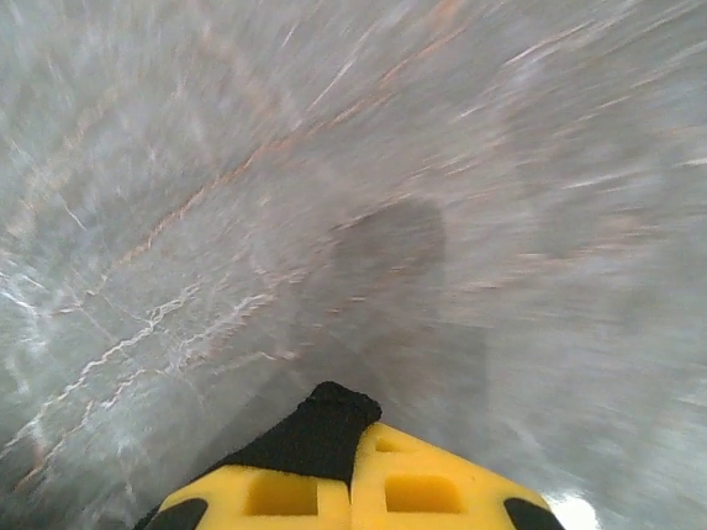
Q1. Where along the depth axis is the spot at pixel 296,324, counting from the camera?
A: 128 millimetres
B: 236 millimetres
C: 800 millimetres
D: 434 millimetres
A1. A

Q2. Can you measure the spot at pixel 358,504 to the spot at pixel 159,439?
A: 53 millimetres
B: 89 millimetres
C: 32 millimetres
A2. B

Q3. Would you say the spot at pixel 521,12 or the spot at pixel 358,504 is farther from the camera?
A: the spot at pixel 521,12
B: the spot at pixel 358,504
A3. A

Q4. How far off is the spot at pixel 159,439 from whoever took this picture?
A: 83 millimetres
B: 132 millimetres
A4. B

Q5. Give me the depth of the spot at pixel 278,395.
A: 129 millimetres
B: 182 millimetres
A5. A

